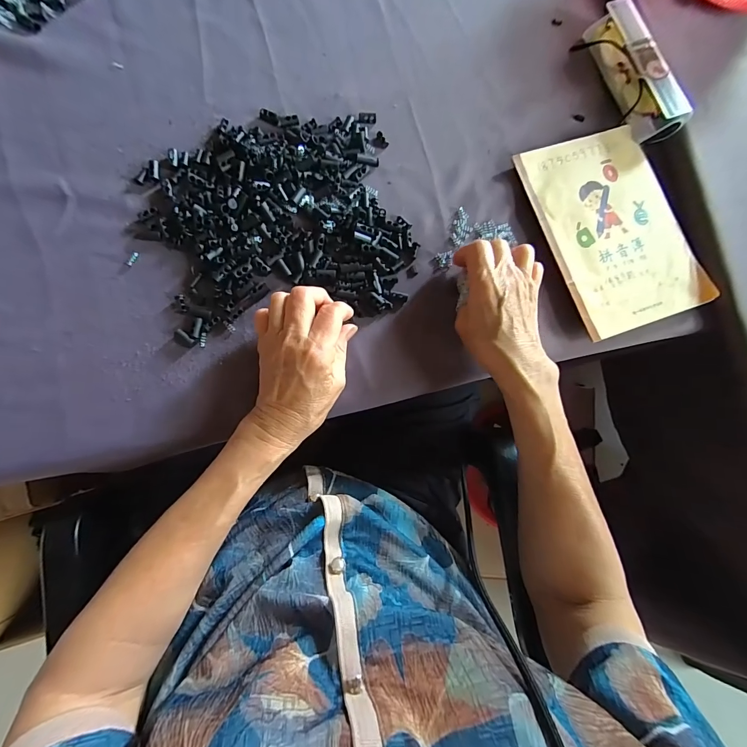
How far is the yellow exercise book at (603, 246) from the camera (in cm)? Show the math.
Opposite edges: (576, 138), (656, 321)
Real size ≈ 20.4 cm
Size in the image = √((656 - 576)² + (321 - 138)²) = 200 px
Focal length ≈ 360 px
Depth = focal length × real size / size in the image = 360 × 20.4 / 200 = 36.7 cm
